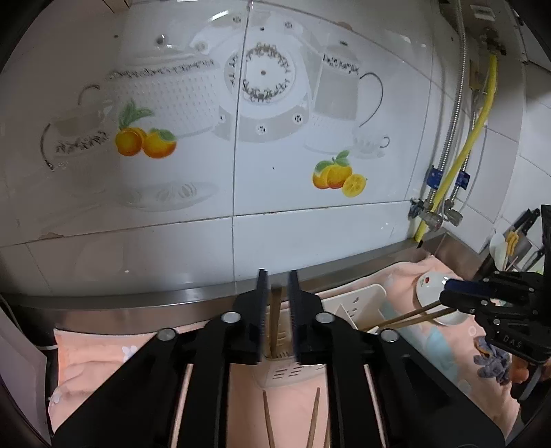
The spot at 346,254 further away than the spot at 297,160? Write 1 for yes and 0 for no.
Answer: 1
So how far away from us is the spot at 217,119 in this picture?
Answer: 7.2 inches.
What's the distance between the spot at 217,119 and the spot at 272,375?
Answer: 11.6 inches.
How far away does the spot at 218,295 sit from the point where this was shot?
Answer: 10.8 inches.
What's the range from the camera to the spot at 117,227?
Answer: 7.6 inches.
